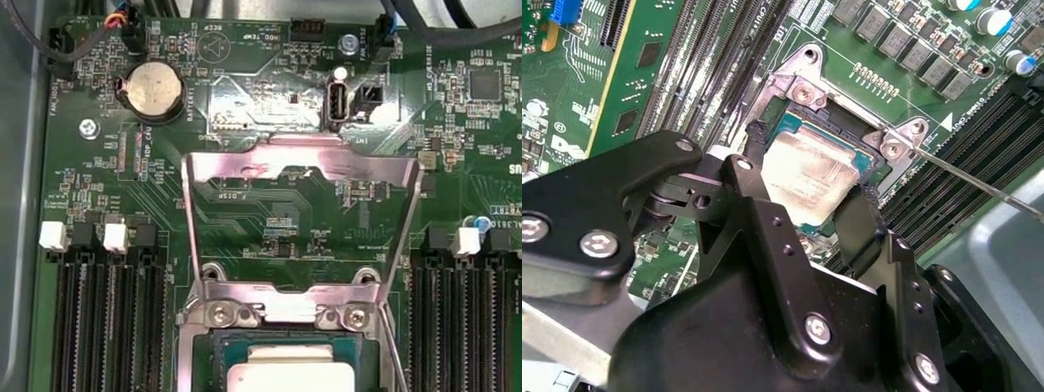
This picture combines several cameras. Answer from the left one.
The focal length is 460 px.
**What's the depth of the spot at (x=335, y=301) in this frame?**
0.156 metres

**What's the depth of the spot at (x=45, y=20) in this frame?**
0.169 metres

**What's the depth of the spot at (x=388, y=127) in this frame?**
0.170 metres

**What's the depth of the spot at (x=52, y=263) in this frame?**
0.160 metres

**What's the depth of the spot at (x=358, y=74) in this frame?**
0.173 metres

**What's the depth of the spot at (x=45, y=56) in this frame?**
0.163 metres

